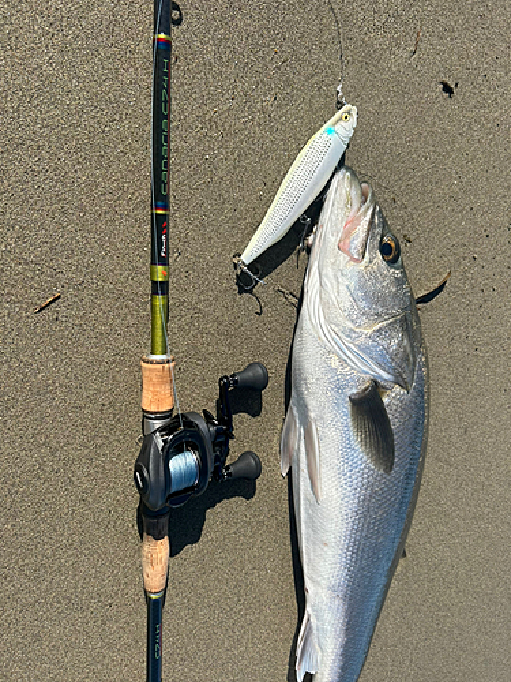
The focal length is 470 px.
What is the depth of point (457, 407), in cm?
41.6
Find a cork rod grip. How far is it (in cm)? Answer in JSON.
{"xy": [154, 562], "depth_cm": 32.9}
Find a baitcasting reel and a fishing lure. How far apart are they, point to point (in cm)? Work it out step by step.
Baitcasting reel: at (194, 449), depth ≈ 31.5 cm
Fishing lure: at (303, 182), depth ≈ 33.6 cm
Offset in the image plane ≈ 20.2 cm
Depth offset = 33.6 − 31.5 = 2.1 cm
Distance = √(offset in the image plane² + depth offset²) = √(20.2² + 2.1²) = 20.3 cm
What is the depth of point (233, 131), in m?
0.347
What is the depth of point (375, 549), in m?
0.337
